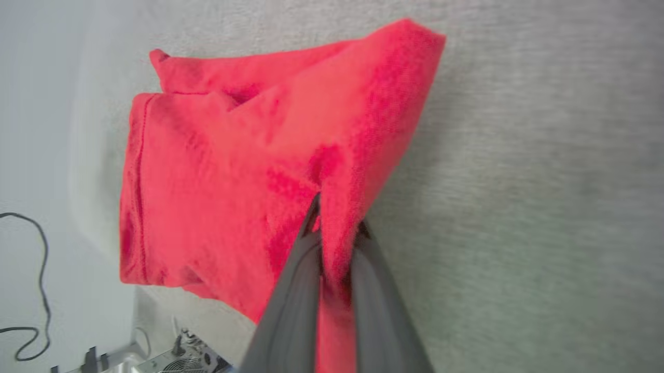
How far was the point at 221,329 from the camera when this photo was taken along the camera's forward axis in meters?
0.204

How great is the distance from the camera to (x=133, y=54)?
0.280m

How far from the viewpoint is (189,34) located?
219 millimetres

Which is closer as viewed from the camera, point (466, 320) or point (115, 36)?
point (466, 320)

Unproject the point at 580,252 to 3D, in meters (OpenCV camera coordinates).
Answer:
(0.093, 0.026, 0.090)

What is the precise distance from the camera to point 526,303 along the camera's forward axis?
0.098 meters

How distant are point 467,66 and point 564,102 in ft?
0.127

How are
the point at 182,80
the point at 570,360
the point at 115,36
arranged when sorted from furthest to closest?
1. the point at 115,36
2. the point at 182,80
3. the point at 570,360

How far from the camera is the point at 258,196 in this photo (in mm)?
143

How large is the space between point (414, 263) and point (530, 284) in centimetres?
4.5

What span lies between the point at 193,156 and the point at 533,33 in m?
0.189

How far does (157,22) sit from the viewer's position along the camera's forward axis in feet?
0.832

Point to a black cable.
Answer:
[45, 303]

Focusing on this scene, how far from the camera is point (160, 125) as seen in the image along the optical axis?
17.5 cm

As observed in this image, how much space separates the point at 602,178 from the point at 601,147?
1.1cm

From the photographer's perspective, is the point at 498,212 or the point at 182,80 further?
the point at 182,80

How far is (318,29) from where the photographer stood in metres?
0.148

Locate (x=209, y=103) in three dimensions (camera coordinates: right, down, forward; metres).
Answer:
(-0.077, -0.051, 0.161)
